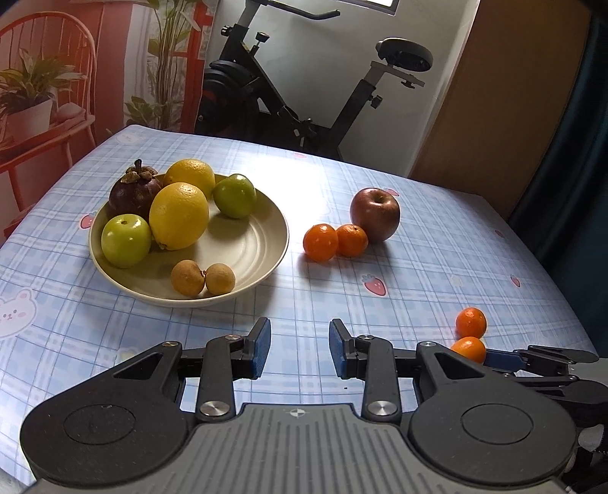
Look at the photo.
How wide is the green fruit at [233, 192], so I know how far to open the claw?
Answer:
4.4 cm
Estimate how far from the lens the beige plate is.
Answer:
27.8 cm
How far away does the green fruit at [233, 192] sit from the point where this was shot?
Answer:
28.0 cm
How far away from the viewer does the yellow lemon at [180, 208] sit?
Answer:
21.8 cm
